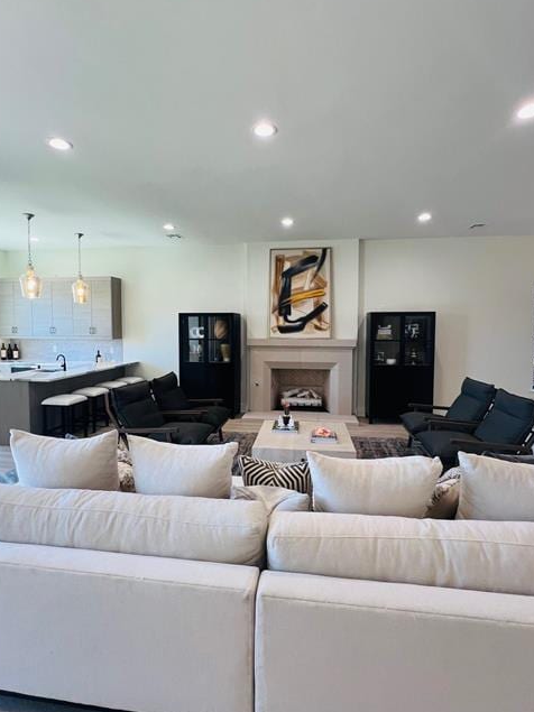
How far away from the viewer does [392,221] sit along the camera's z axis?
464cm

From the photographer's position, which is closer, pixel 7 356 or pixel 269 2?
pixel 269 2

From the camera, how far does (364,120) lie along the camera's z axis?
2360mm

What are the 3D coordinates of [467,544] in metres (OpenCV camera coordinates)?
(0.64, 0.60, 1.17)

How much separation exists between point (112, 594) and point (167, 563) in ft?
0.61

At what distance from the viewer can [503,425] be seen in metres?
3.15

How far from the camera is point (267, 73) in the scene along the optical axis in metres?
1.92

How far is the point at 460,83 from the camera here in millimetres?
1991

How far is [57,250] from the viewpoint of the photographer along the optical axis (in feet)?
21.2

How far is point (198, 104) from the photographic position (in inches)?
86.8

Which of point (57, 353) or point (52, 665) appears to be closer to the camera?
point (52, 665)

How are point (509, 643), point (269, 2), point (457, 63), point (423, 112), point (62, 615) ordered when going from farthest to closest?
point (423, 112) > point (457, 63) > point (269, 2) > point (62, 615) > point (509, 643)

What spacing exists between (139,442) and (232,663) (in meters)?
0.88

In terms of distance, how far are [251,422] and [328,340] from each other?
1708 millimetres

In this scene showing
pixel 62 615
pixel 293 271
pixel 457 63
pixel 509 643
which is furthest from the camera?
pixel 293 271

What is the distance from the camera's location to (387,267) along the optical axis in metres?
5.65

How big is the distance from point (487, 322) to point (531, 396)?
1300 mm

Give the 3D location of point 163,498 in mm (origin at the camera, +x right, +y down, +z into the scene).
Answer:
(-392, 538, 1399)

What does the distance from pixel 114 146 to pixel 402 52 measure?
2.10 m

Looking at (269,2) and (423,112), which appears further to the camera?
(423,112)

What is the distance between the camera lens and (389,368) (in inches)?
213

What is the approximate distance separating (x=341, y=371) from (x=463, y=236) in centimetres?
275

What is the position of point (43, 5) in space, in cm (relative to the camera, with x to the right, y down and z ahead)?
(-96, -151, 151)
